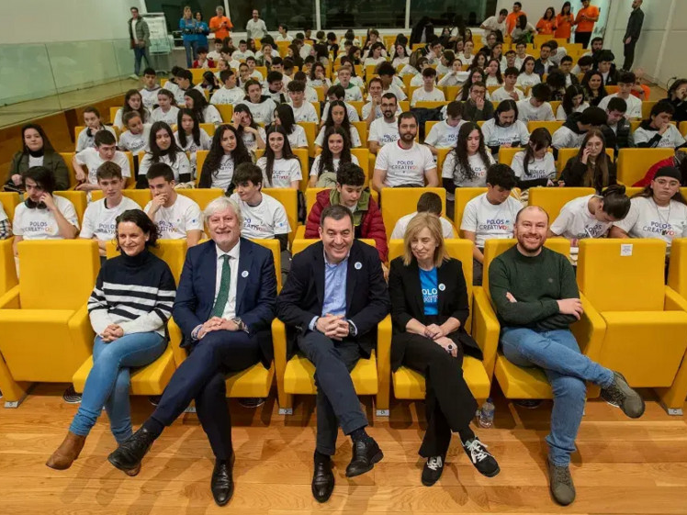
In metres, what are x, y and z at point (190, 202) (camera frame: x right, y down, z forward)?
(-1.04, -0.37, 3.14)

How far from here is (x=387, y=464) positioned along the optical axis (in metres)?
2.25

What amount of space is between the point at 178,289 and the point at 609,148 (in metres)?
4.15

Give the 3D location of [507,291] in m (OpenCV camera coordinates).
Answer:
(0.83, 0.17, 2.38)

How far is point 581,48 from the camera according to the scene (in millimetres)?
9633

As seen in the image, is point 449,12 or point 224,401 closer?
point 224,401

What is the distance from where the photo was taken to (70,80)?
7100 mm

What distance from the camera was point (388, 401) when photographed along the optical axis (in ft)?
8.22

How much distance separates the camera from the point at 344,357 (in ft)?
7.30

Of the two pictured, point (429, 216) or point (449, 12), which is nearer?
point (429, 216)

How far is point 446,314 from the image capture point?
7.84ft

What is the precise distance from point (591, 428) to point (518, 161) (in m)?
2.30

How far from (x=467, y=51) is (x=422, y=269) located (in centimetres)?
726

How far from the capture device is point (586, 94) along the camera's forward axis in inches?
240

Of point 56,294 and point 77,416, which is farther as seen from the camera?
point 56,294

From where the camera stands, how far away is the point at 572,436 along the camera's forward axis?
6.90 feet

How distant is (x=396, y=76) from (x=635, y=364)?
544 cm

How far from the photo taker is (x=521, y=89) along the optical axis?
6.85 metres

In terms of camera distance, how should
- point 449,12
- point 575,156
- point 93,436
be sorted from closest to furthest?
point 93,436, point 575,156, point 449,12

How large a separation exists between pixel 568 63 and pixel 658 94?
7.59 feet

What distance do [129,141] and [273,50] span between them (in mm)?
5311

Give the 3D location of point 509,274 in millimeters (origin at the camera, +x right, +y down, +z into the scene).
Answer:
(848, 84, 2406)

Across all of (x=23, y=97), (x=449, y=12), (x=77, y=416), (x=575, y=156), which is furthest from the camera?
(x=449, y=12)
